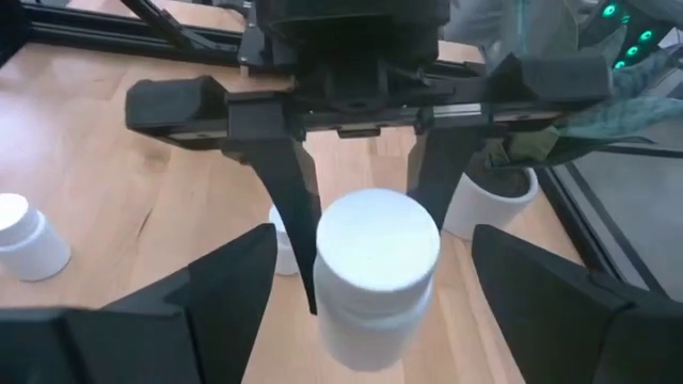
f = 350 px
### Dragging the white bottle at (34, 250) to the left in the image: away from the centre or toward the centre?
Away from the centre.

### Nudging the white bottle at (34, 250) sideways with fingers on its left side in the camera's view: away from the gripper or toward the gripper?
Toward the gripper.

